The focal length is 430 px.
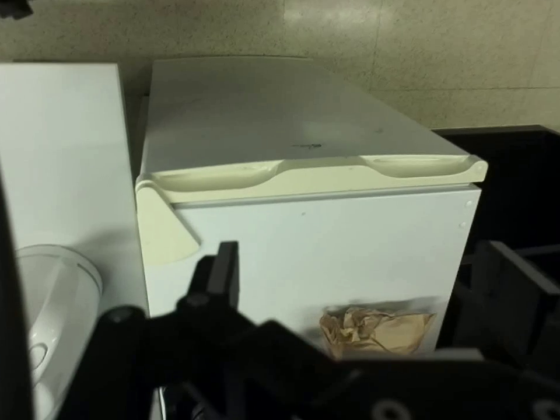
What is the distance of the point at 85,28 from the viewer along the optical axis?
1325 mm

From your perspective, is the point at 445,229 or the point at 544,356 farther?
the point at 445,229

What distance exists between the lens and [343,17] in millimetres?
1469

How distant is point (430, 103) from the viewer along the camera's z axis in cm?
167.8

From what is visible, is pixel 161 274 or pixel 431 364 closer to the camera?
pixel 431 364

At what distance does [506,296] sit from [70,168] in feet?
2.44

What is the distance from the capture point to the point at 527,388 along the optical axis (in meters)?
0.08

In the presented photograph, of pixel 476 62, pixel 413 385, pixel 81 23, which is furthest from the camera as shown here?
pixel 476 62

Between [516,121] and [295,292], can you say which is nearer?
[295,292]

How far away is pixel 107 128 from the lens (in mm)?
716

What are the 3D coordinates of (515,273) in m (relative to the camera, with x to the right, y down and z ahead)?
(0.074, 0.020, 0.136)

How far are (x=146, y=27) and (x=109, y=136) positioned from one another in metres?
0.80

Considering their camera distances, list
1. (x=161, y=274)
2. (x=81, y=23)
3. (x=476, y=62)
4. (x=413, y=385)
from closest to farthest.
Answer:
(x=413, y=385) → (x=161, y=274) → (x=81, y=23) → (x=476, y=62)

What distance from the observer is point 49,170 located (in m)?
0.73

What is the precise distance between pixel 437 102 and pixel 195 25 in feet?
3.12

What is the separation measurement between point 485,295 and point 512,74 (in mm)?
1833

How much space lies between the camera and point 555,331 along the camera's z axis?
0.323 feet

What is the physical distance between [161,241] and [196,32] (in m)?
1.03

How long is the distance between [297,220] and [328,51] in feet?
3.55

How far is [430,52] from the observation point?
1581mm

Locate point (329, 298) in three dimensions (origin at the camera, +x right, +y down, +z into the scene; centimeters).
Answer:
(7.8, 14.1, 67.6)

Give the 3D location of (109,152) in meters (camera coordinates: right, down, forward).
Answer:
(-0.293, -0.099, 0.735)

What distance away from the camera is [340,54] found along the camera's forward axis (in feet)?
5.00
